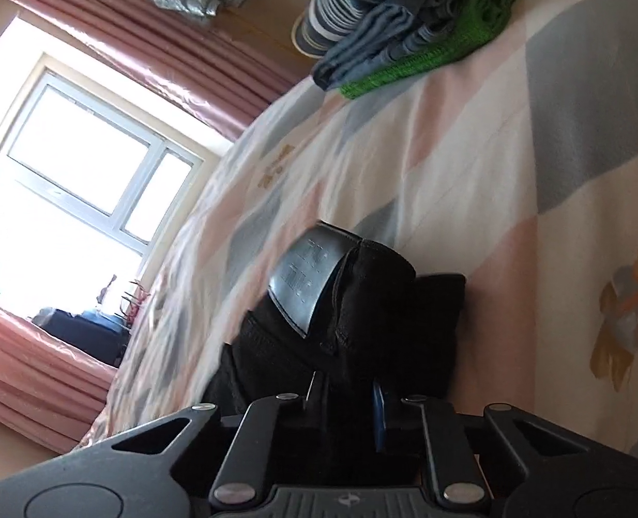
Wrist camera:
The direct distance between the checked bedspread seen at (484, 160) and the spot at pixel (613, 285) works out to 10 cm.
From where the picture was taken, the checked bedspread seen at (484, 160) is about 20 cm away.
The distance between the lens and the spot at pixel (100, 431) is 118 cm.
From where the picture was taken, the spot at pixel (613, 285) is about 13 cm away.
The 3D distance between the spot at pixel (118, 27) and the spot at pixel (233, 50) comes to 68 cm.
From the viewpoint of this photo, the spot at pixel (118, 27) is 159 cm away.
